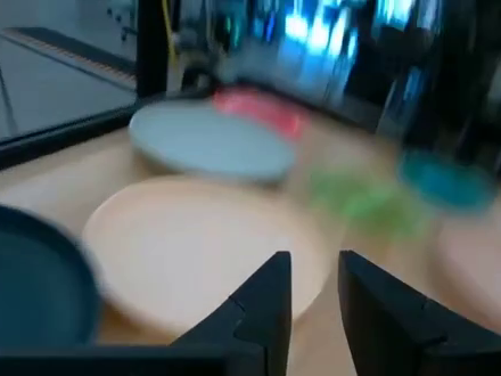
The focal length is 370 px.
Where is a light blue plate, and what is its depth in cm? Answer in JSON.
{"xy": [205, 141], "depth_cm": 50.3}
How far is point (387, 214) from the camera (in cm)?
52.1
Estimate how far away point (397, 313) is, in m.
0.068
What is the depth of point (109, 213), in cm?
32.9
